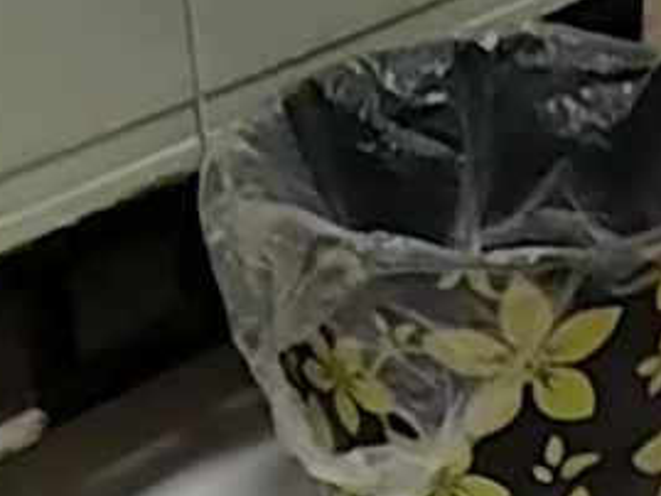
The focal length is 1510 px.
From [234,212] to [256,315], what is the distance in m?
0.047

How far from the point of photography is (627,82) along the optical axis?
2.501 feet

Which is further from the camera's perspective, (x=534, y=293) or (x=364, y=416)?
(x=364, y=416)

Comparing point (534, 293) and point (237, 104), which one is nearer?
point (534, 293)

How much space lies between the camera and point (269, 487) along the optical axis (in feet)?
2.865

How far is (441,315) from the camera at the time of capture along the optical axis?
615mm

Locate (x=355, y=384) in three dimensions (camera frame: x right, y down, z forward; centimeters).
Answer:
(1.1, 6.0, 66.9)

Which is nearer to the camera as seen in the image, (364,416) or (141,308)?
(364,416)

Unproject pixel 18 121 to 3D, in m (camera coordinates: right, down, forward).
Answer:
(-0.142, -0.058, 0.688)

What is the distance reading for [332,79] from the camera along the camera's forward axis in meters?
0.767

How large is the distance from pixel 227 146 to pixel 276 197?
0.062 metres

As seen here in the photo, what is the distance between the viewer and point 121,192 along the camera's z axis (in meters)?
0.748

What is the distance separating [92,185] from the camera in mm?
727

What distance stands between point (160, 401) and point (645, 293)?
45.0 centimetres

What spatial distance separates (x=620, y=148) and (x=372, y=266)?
0.687ft

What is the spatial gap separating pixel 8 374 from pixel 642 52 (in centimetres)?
36.5

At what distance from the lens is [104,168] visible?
73.0 centimetres

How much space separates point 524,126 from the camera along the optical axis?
777mm

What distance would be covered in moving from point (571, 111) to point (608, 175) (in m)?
0.037

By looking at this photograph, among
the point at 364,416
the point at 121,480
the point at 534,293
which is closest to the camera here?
the point at 534,293

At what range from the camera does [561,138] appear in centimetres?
77.2

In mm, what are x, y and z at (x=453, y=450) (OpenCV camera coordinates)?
(53, 88, 654)

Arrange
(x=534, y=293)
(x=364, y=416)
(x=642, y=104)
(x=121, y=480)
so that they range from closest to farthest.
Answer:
(x=534, y=293)
(x=364, y=416)
(x=642, y=104)
(x=121, y=480)
